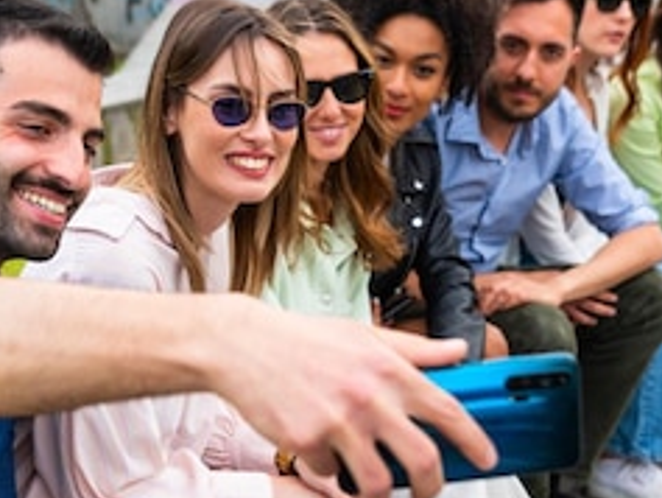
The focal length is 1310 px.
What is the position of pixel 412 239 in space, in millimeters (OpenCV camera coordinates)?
(195, -22, 3159)

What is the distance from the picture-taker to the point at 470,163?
351 centimetres

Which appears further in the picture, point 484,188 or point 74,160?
point 484,188

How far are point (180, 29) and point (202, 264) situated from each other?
42cm

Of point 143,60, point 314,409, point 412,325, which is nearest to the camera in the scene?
point 314,409

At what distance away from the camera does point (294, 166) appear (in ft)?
8.30

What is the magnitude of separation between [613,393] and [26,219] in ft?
7.52

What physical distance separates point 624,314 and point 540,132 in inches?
21.6

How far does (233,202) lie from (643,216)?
1649 millimetres

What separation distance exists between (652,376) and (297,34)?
1.82m

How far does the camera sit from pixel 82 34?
1.89m

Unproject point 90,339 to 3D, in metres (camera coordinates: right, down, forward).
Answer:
(-0.21, 0.08, 1.13)

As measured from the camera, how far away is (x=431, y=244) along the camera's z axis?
3.19 m

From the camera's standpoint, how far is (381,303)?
312 centimetres

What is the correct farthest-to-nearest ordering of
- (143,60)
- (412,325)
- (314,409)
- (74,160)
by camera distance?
(143,60)
(412,325)
(74,160)
(314,409)

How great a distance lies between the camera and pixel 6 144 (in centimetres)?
177

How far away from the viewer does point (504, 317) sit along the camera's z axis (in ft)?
11.0

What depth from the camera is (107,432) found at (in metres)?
2.01

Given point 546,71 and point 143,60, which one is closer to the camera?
point 546,71

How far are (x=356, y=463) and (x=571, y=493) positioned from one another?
9.41ft

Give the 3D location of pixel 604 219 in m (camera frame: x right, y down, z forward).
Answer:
(0.76, -0.08, 3.66)

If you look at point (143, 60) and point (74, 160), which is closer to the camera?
point (74, 160)

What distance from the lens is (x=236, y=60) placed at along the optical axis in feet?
7.55
